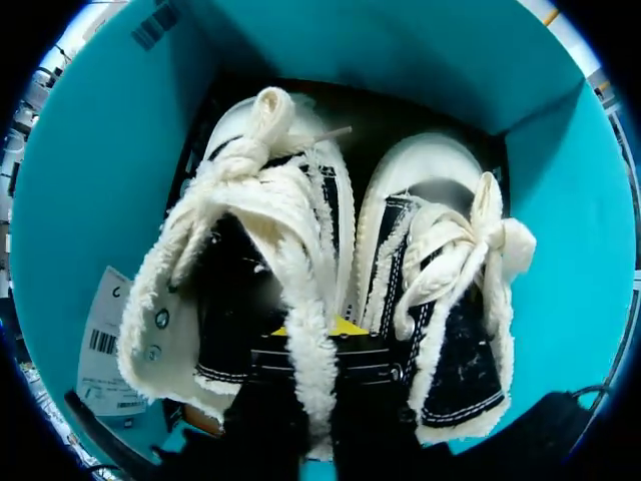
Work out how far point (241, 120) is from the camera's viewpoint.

~3.5 inches

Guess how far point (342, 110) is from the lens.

~6.0 inches

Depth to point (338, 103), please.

~6.0 inches

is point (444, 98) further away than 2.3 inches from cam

Yes

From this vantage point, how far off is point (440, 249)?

~2.8 inches

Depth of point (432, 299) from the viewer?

~2.5 inches

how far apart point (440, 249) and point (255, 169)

~3.0 inches

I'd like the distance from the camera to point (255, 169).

~3.0 inches

